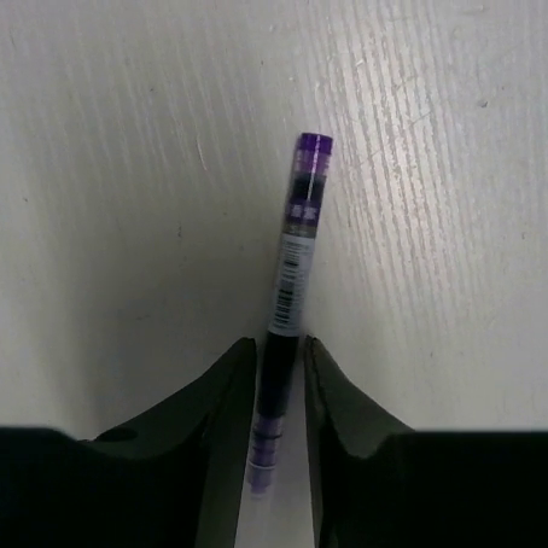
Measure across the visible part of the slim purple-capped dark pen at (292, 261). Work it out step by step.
Physical size ≈ 11.8 cm
Endpoints: (253, 493), (315, 134)
Size in the image = √((315 - 253)² + (493 - 134)²) = 364 px
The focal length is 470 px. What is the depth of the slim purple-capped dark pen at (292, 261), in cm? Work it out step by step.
Distance from the camera = focal length × physical size / size in the image = 470 × 11.8 / 364 = 15.2 cm
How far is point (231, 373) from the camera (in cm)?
11.3
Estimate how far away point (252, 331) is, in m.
0.148
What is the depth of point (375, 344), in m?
0.150
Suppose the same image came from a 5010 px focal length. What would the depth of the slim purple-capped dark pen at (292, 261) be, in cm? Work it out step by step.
Distance from the camera = focal length × physical size / size in the image = 5010 × 11.8 / 364 = 162.4 cm
